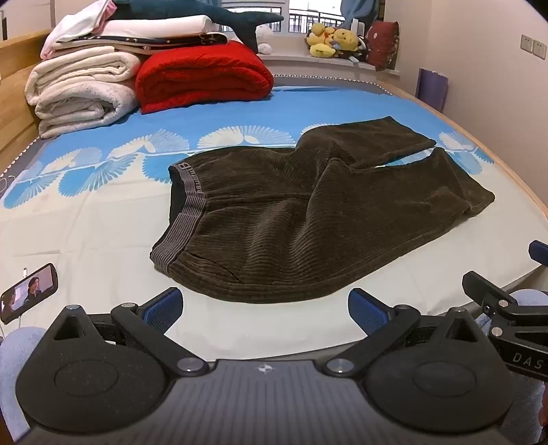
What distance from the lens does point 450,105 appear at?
1.186 m

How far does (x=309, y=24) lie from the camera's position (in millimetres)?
1751

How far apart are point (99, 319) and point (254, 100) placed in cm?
108.8

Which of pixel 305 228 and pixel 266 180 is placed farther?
pixel 266 180

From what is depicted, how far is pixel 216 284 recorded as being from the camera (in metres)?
0.347

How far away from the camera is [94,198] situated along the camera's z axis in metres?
0.504

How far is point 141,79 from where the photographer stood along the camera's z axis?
80.2 centimetres

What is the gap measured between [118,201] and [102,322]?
504 millimetres

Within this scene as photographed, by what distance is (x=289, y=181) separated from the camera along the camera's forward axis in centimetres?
53.3

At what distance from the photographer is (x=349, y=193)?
1.587 feet

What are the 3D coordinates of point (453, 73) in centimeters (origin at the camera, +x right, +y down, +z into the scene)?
(118.4, -99.5, 106.0)

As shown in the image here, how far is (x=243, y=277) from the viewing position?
1.161 ft

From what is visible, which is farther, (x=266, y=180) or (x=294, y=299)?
(x=266, y=180)

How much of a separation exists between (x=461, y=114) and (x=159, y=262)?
1.737 meters

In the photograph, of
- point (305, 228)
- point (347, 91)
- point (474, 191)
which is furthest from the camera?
point (347, 91)

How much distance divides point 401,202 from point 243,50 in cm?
92.3

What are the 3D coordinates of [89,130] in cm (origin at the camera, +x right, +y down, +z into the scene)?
(-77.3, -42.4, 83.7)

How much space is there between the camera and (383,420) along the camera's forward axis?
0.038m

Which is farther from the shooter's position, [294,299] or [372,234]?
[372,234]

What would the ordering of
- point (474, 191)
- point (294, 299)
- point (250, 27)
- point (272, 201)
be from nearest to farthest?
point (294, 299) < point (272, 201) < point (474, 191) < point (250, 27)

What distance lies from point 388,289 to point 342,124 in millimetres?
639

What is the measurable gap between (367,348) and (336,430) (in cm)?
3.1

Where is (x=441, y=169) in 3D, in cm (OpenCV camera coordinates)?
(49.8, -17.0, 59.3)
